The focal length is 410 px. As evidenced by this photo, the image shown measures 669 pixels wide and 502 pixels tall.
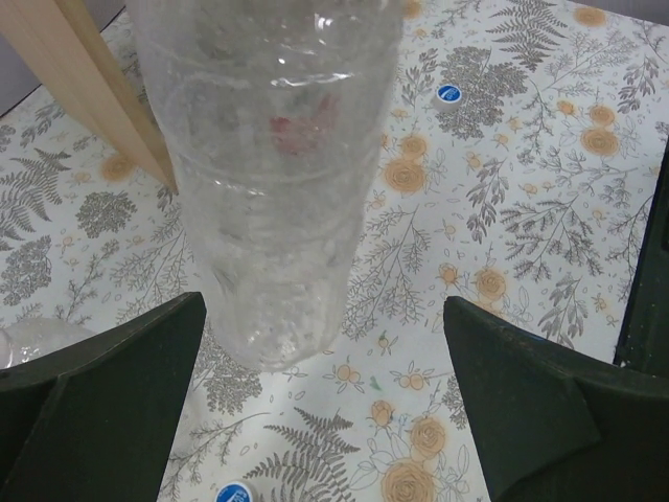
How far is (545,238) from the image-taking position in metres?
0.40

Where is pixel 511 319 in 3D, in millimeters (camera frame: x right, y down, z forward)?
(164, 57, 361)

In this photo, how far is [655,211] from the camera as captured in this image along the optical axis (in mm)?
405

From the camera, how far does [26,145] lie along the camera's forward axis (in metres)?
0.47

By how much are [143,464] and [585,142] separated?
0.51 m

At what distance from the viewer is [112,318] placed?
375 mm

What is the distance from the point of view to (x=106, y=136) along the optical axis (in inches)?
17.41

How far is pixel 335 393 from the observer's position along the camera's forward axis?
1.114 ft

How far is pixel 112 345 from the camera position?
91 mm

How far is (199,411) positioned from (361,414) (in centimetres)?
13.3

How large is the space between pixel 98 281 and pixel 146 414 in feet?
1.11

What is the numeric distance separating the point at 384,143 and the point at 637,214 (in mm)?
264

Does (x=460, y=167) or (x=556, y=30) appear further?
(x=556, y=30)

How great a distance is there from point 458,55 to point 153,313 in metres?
0.52

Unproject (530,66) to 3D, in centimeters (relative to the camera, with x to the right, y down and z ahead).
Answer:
(25.1, -23.1, 49.8)

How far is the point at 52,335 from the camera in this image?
202 millimetres

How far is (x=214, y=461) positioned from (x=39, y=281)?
0.25 metres

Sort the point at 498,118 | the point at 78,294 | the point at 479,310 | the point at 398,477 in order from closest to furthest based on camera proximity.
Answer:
the point at 479,310 → the point at 398,477 → the point at 78,294 → the point at 498,118

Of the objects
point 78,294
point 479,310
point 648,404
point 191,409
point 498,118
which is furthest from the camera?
point 498,118

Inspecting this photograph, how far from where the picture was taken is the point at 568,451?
0.07m

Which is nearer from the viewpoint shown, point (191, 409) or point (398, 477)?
point (398, 477)

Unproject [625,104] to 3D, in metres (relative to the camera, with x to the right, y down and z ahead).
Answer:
(0.345, -0.174, 0.467)

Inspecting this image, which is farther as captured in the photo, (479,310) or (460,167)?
(460,167)
